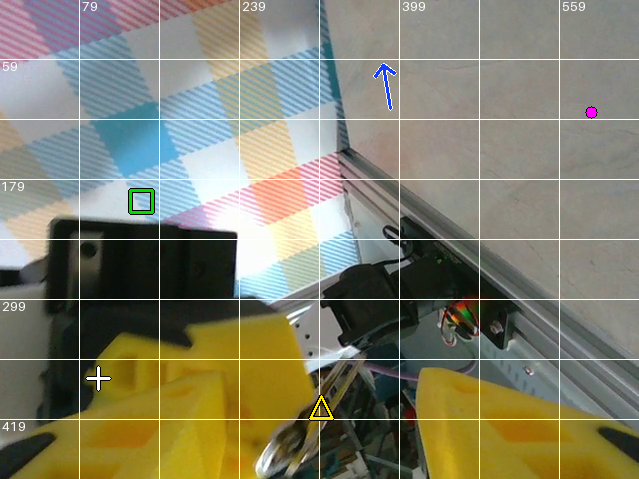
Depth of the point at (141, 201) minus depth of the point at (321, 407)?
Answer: by 503 millimeters
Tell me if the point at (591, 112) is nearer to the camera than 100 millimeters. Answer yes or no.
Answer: No.
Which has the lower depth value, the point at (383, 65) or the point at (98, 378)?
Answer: The point at (98, 378) is closer to the camera.
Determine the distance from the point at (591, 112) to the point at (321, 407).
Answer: Straight line: 235 millimeters.
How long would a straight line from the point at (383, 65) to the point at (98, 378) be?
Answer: ~411 millimeters
